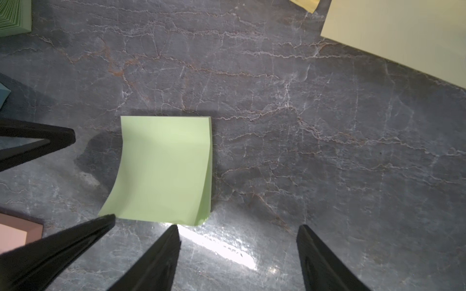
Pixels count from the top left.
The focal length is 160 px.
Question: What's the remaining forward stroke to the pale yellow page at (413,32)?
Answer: About 9 centimeters along the axis.

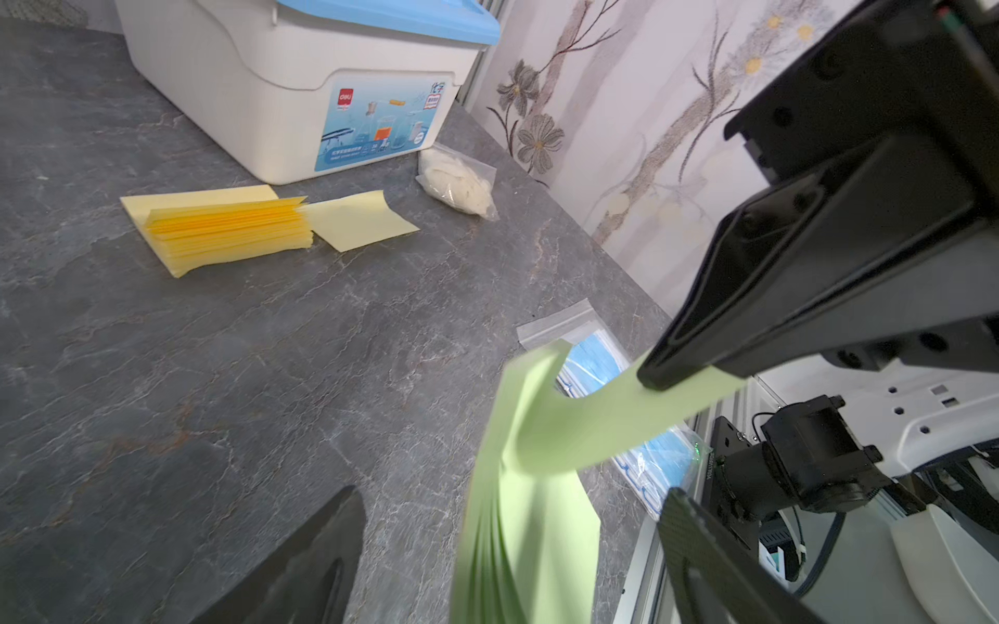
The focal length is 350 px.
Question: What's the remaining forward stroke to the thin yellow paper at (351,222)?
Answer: About 30 centimeters along the axis.

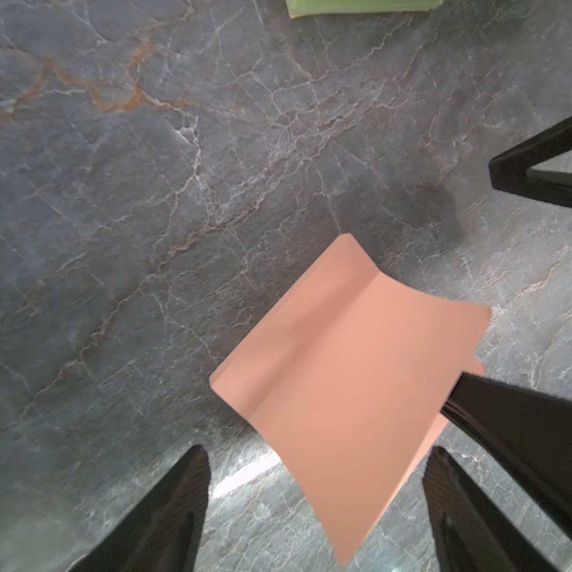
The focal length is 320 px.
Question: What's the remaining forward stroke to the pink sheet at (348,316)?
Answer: About 5 centimeters along the axis.

